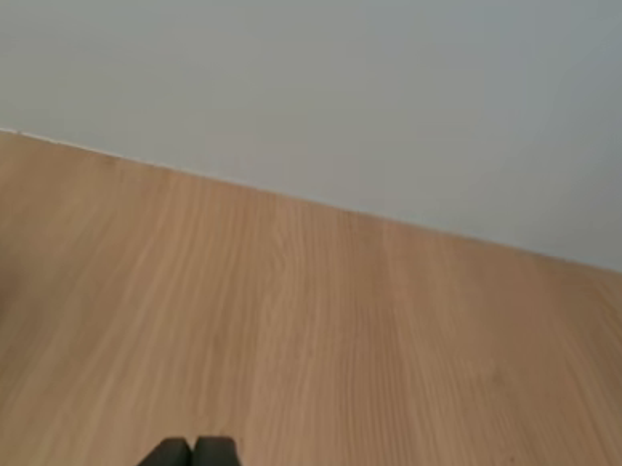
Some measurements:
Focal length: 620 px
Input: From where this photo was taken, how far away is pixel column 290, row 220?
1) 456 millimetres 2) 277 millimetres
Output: 1
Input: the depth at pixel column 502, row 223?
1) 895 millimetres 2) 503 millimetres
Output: 2
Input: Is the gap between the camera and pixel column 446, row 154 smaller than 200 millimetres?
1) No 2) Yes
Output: 1
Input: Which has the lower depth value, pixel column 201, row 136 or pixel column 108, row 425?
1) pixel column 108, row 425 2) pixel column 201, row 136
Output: 1
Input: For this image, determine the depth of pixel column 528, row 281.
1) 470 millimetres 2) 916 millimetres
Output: 1
